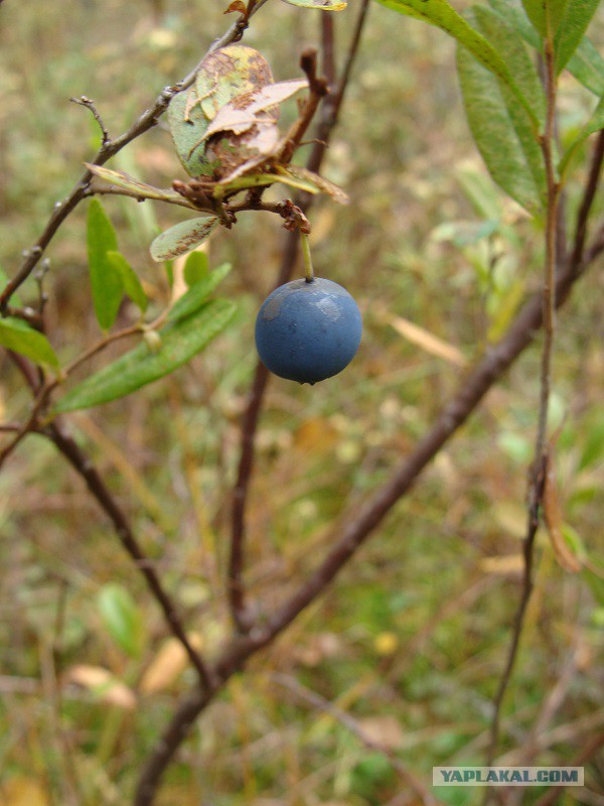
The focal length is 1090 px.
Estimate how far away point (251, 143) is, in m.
0.08
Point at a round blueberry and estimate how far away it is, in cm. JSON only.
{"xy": [308, 330], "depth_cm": 9.4}
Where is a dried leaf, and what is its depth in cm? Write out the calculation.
Pixel: (557, 520)
Endpoints: (550, 450), (567, 570)
Size in the image = sqrt((567 - 550)^2 + (570 - 450)^2) = 121 px
Physical size ≈ 1.3 cm
Depth = focal length * physical size / size in the image = 1090 * 1.3 / 121 = 11.7 cm
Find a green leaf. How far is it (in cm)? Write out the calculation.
Pixel: (503, 116)
Endpoints: (479, 7), (530, 211)
Size in the image = sqrt((530 - 479)^2 + (211 - 7)^2) = 210 px
Physical size ≈ 2.2 cm
Depth = focal length * physical size / size in the image = 1090 * 2.2 / 210 = 11.4 cm
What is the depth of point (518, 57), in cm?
10.8
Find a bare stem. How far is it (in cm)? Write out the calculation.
Pixel: (546, 393)
Endpoints: (485, 798), (552, 42)
Size in the image = sqrt((552 - 485)^2 + (798 - 42)^2) = 759 px
Physical size ≈ 7.9 cm
Depth = focal length * physical size / size in the image = 1090 * 7.9 / 759 = 11.3 cm
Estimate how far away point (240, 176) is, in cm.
8.0
